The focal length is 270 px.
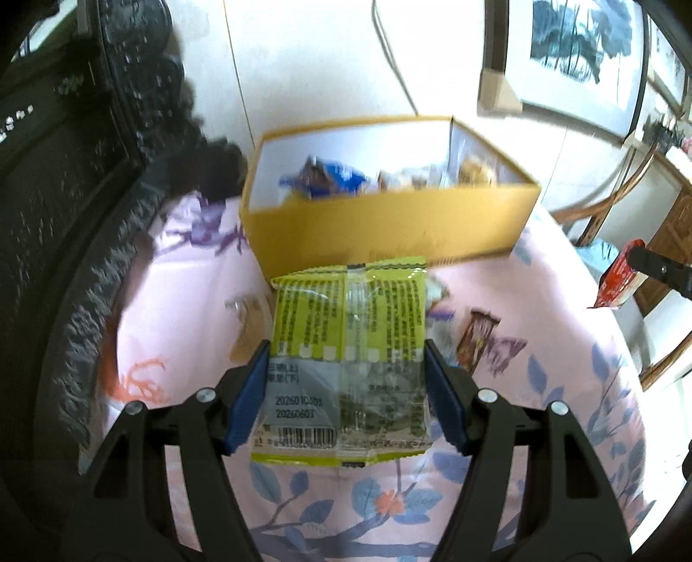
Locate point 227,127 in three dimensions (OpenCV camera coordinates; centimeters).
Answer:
(-23.0, -28.9, 42.1)

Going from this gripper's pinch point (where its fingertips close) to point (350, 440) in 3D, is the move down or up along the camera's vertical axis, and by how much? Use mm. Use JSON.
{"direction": "down", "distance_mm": 31}

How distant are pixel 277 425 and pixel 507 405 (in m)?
0.09

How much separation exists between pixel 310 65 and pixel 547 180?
703 millimetres

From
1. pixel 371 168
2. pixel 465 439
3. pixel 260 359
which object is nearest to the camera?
pixel 465 439

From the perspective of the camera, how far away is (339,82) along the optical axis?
1.271 ft

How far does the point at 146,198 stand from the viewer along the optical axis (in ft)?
1.16

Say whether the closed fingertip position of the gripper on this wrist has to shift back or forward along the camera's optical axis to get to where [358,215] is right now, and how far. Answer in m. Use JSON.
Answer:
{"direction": "forward", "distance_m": 0.102}

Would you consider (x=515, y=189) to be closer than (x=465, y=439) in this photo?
No

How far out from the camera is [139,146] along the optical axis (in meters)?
0.33

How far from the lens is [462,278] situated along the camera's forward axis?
0.30m

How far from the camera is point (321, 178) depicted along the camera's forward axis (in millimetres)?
295

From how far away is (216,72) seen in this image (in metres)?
0.33

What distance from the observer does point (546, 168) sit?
55.1 centimetres

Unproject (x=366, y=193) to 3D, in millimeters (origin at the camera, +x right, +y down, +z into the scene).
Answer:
(18, -70, 216)

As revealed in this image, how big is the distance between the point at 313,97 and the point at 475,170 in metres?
0.31

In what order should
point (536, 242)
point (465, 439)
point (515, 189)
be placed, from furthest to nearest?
point (536, 242)
point (515, 189)
point (465, 439)

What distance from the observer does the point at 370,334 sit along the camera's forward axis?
0.355 feet

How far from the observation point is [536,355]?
0.23m

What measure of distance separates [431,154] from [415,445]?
1.496 feet

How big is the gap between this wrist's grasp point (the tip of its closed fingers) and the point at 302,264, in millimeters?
155

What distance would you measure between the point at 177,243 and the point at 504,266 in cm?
50.7

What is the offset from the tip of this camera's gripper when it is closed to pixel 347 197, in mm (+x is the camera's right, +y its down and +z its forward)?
(2, -101, 87)

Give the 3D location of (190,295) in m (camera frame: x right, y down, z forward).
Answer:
(-0.210, 0.027, 0.315)

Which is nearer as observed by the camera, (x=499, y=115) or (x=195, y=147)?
(x=195, y=147)

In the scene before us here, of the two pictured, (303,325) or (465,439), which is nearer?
(465,439)
